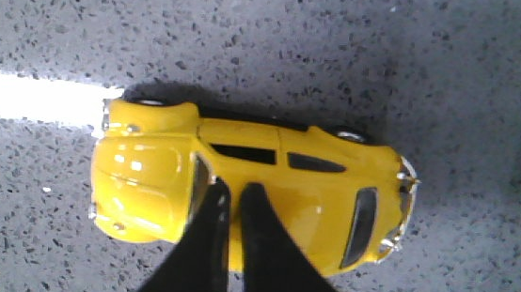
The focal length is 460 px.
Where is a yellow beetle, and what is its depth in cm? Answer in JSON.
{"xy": [342, 192], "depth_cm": 13.3}
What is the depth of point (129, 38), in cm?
15.9
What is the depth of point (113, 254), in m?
0.173
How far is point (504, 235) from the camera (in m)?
0.171
